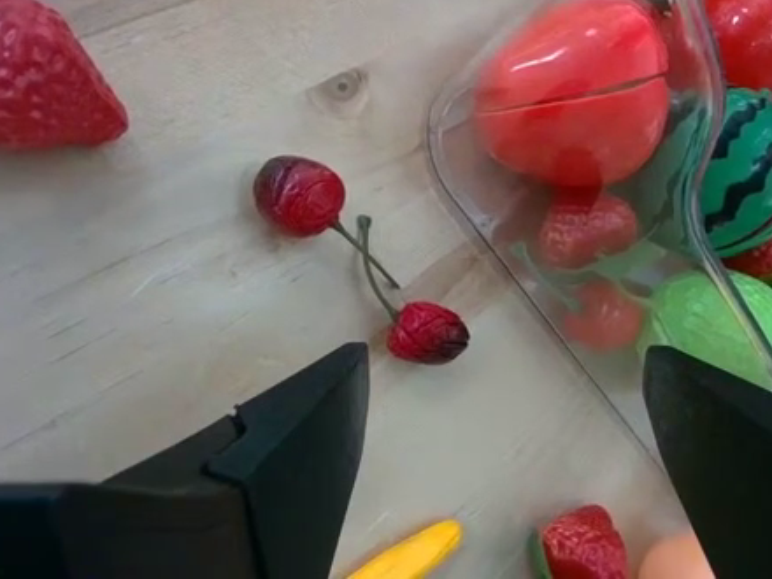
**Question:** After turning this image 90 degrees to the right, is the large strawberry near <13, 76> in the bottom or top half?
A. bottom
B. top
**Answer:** B. top

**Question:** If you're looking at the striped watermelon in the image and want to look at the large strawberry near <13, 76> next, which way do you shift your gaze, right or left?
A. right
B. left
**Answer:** B. left

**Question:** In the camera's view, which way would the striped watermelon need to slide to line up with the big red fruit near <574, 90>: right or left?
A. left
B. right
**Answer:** A. left

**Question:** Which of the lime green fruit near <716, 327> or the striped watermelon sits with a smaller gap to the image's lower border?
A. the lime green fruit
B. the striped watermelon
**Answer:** A. the lime green fruit

